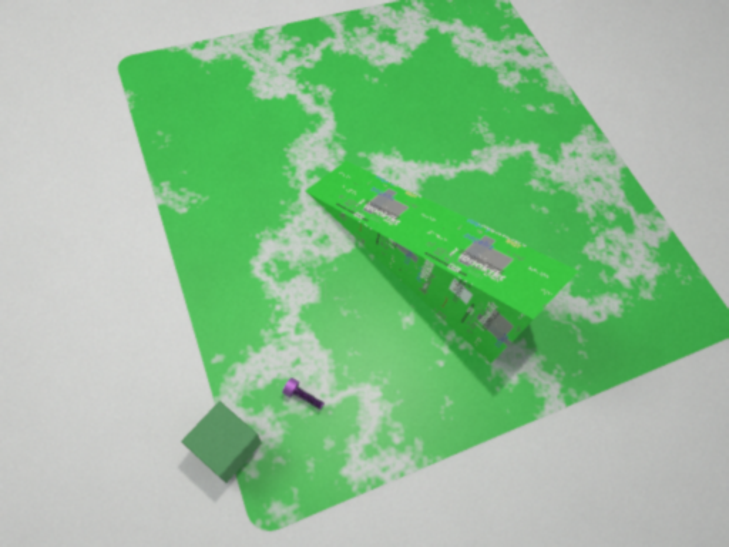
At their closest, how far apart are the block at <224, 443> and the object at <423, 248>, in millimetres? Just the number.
138

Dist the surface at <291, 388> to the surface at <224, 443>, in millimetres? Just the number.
52

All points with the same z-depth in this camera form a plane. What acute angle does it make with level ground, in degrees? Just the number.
27

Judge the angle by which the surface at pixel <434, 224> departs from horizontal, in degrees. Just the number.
24

